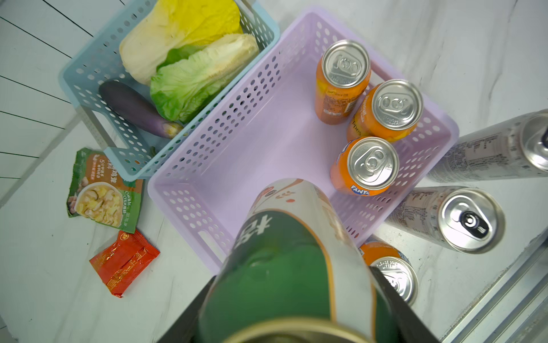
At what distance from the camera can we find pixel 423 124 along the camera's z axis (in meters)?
0.25

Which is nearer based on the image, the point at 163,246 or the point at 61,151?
the point at 163,246

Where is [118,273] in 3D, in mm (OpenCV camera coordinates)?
(-271, 158, 320)

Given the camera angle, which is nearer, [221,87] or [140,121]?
[221,87]

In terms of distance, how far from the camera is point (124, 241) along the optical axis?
1.074 feet

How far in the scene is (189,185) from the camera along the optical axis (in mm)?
329

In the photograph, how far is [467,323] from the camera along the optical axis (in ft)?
0.95

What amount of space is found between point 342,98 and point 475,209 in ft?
0.53

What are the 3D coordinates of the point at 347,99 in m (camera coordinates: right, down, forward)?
(0.080, -0.082, 0.231)

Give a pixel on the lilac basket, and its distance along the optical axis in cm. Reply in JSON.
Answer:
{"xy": [261, 142], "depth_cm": 32.9}

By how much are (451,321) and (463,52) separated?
0.40m

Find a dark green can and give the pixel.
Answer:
[282, 267]

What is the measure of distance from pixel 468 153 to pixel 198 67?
0.35 m

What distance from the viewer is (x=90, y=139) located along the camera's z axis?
1.193ft

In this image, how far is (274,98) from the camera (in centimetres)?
32.9

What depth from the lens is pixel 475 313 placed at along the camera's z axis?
0.29m

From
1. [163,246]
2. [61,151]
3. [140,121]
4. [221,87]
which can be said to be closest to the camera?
[221,87]

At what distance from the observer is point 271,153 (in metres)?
0.33

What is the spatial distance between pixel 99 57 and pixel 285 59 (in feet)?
0.95
